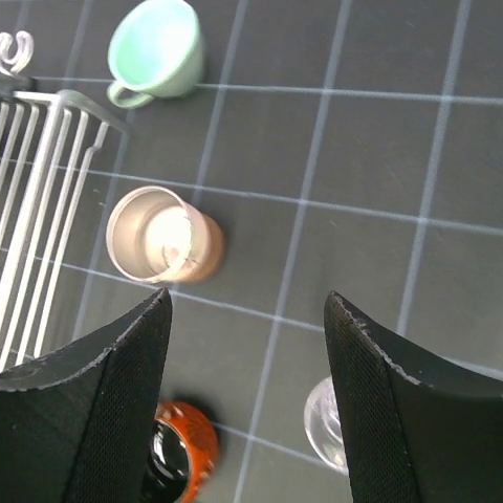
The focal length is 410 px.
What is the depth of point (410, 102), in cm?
36.0
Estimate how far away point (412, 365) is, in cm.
8.3
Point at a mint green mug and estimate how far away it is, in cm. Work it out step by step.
Position in the image: (155, 49)
Edge pixels: (108, 54), (204, 54)
Apparent size = 204 - 108 = 96 px
Real size: about 9.4 cm
Depth = focal length * real size / apparent size = 410 * 9.4 / 96 = 40.1 cm
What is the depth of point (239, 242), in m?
0.39
